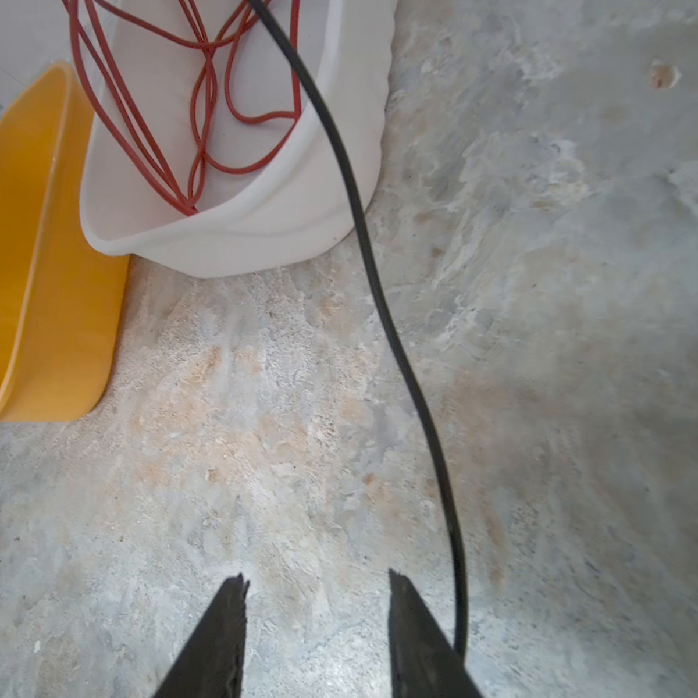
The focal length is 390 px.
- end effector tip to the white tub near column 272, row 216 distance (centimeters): 12.3
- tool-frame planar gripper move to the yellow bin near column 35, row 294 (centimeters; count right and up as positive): -16.2, 2.4
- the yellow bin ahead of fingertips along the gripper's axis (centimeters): 16.7
